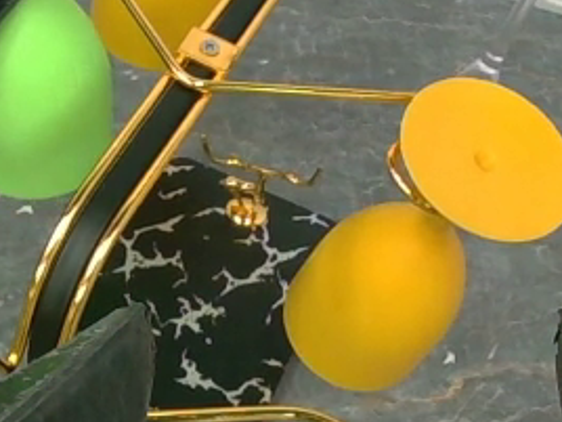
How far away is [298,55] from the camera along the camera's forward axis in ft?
2.292

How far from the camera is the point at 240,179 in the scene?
59.8 cm

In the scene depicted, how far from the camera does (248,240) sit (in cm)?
57.8

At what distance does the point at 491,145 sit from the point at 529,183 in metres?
0.021

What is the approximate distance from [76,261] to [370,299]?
14.9 centimetres

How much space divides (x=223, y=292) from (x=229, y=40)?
0.848 ft

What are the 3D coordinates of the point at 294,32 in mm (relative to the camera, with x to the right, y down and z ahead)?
(13, -153, 712)

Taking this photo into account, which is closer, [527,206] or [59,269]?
[59,269]

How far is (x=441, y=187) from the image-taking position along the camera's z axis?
299mm

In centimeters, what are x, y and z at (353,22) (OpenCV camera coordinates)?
(6.5, -16.7, 72.8)

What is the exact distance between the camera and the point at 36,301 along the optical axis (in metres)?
0.270

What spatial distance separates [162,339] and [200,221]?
0.299 ft

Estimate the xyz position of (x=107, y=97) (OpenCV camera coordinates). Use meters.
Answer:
(-0.085, -0.056, 0.420)

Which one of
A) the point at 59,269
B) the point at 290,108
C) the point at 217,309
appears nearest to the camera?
the point at 59,269

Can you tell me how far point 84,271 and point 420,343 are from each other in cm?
18.2

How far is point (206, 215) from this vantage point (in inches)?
23.02

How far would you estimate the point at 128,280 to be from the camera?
553 millimetres

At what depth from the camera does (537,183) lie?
31.5cm

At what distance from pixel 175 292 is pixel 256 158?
0.139 metres

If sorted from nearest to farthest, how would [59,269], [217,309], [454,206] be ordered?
[59,269] < [454,206] < [217,309]

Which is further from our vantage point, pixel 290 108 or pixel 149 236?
pixel 290 108

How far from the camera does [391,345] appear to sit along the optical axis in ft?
1.268

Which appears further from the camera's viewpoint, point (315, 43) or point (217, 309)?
point (315, 43)
